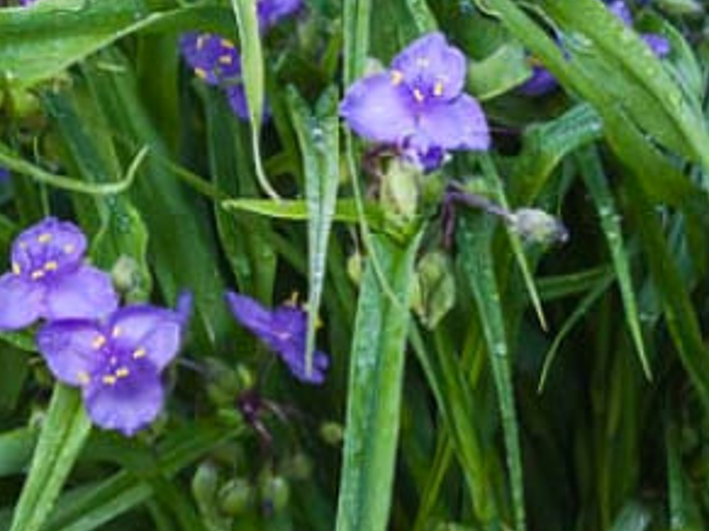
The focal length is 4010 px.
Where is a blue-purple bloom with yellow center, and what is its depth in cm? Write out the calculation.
Location: (118, 361)
Endpoints: (49, 371), (176, 351)
Apparent size = sqrt((176 - 49)^2 + (371 - 351)^2) = 129 px
True size ≈ 3.6 cm
Distance from the camera = focal length * true size / apparent size = 4010 * 3.6 / 129 = 111.9 cm
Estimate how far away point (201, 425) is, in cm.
115.9
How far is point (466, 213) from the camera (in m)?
1.147
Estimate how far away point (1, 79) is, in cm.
111.6
